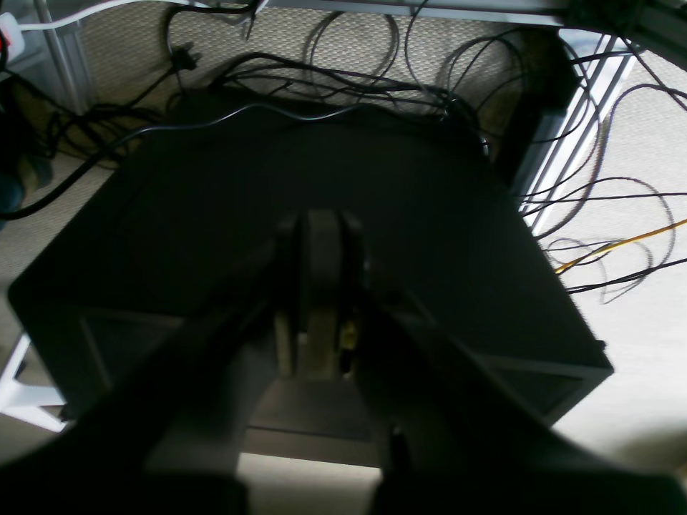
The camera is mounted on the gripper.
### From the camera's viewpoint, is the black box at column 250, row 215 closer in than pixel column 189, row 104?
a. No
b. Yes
b

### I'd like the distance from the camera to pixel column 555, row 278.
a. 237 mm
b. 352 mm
b

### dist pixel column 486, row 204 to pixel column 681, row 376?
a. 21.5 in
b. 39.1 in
b

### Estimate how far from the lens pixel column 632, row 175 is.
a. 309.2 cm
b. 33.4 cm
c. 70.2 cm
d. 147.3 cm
c

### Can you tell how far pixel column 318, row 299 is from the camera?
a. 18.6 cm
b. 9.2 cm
b

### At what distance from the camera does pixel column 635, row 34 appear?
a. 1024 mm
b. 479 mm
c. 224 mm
b

